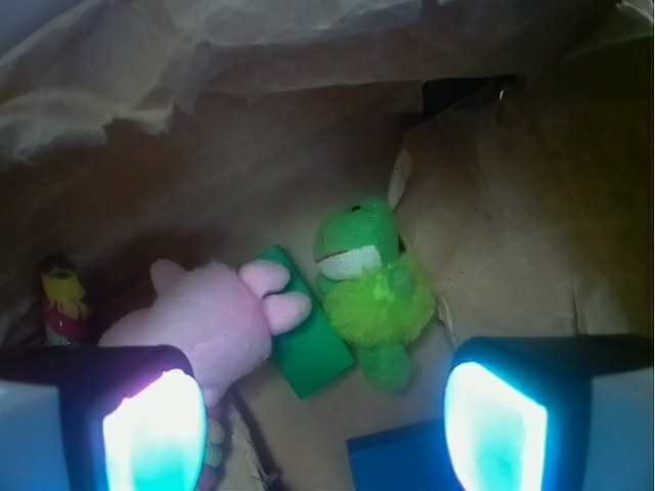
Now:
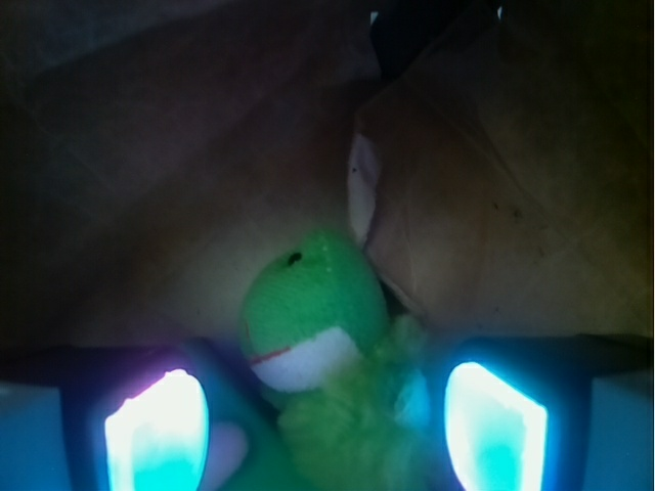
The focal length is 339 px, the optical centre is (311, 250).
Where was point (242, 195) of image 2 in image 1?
[322, 169]
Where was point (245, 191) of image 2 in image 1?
[325, 167]
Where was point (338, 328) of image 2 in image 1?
[373, 246]
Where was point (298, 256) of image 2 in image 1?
[358, 207]
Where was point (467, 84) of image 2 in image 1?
[474, 130]
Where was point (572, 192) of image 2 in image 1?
[524, 210]
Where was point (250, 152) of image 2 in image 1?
[333, 144]
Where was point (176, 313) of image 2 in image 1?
[268, 231]
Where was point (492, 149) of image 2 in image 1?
[481, 174]
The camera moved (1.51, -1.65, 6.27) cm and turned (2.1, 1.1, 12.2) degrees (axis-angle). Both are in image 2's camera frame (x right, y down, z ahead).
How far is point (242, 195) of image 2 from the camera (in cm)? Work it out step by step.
Same point in image 1: (322, 169)
Lens distortion: small
Corrected for the turn = (322, 169) rotated by (-2.1, -1.1, -12.2) degrees = (300, 182)
Shift in x = 300 - 242 = 58 px
Pixels from centre = 300 - 311 = -11 px
Depth = (focal length · move right - pixels from centre · move ahead) / shift = (339 · 1.51 - (-11) · 6.27) / 58 = (511.89 - (-68.97)) / 58 = 580.86 / 58 = 10.0 cm
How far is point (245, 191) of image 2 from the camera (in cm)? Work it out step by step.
Same point in image 1: (325, 167)
Lens distortion: small
Corrected for the turn = (325, 167) rotated by (-2.1, -1.1, -12.2) degrees = (302, 180)
Shift in x = 302 - 245 = 57 px
Pixels from centre = 302 - 311 = -9 px
Depth = (focal length · move right - pixels from centre · move ahead) / shift = (339 · 1.51 - (-9) · 6.27) / 57 = (511.89 - (-56.43)) / 57 = 568.32 / 57 = 10.0 cm
